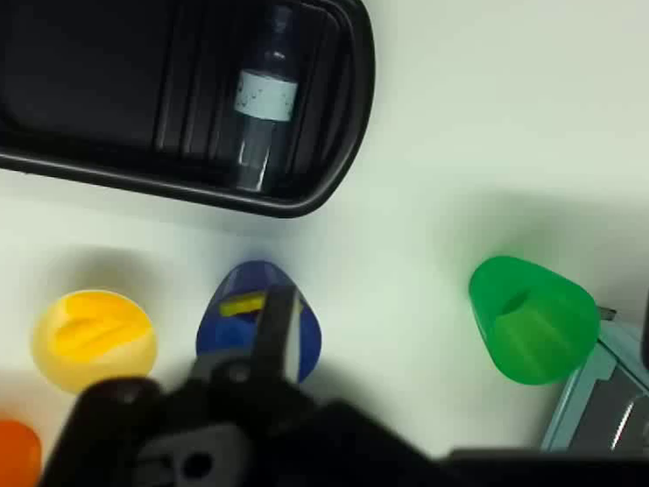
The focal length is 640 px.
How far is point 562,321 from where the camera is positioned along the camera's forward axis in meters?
0.440

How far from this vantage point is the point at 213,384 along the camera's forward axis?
115 millimetres

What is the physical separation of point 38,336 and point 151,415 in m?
0.372

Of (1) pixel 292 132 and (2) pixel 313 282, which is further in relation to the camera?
(2) pixel 313 282

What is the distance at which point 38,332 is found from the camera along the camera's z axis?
0.438 m

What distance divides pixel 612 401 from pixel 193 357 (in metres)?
0.304

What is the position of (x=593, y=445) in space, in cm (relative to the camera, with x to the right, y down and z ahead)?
(19.7, 14.7, 46.8)

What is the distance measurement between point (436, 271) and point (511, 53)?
16.5cm

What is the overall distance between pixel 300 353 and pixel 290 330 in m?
0.269

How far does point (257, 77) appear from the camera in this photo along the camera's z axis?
38.6 centimetres

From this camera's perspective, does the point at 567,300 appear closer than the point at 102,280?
Yes

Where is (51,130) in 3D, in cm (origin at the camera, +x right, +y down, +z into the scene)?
(-17.7, -7.3, 42.1)

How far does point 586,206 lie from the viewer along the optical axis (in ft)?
1.569

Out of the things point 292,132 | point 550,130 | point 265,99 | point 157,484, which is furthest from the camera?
point 550,130

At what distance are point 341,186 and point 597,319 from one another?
0.634 ft

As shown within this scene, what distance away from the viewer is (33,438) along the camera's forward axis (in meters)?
0.486

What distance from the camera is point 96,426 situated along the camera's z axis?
10.2 cm

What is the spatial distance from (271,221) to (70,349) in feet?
0.537

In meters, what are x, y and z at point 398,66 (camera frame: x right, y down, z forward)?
(0.050, -0.119, 0.427)

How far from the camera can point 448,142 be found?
44.9 centimetres

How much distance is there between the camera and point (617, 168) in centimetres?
46.9

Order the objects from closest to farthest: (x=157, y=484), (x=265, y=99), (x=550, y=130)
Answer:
(x=157, y=484) < (x=265, y=99) < (x=550, y=130)
